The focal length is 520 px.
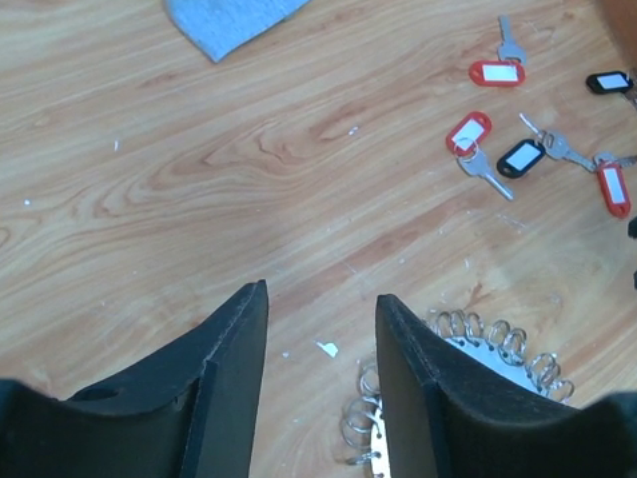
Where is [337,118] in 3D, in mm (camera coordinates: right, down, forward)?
(14, -89, 386)

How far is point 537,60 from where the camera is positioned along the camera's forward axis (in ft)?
1.481

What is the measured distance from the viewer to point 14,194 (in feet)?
1.037

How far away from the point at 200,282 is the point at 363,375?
0.392ft

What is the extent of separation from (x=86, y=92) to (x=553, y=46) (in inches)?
15.37

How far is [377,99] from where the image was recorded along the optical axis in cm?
39.9

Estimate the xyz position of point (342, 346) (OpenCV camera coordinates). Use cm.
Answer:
(1.6, 6.9, 33.8)

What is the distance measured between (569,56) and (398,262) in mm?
265

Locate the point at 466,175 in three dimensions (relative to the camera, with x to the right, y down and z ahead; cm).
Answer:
(11.4, -4.9, 39.9)

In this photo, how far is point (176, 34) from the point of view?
1.225ft

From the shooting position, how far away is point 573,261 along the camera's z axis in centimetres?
40.0

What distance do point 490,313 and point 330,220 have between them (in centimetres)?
13.2

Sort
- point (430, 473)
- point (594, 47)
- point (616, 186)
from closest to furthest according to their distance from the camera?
point (430, 473)
point (616, 186)
point (594, 47)

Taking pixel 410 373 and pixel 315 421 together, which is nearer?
pixel 410 373

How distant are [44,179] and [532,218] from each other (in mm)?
346

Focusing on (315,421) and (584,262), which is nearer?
(315,421)

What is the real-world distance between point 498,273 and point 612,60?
9.95 inches

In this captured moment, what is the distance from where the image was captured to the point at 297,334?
333 mm

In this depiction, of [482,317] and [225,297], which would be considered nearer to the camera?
[225,297]

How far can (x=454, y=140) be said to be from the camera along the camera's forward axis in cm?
40.1

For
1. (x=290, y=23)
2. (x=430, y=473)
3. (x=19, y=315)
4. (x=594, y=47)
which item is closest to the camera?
(x=430, y=473)

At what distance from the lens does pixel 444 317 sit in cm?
36.0

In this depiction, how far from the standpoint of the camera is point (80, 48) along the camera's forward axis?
35.3cm
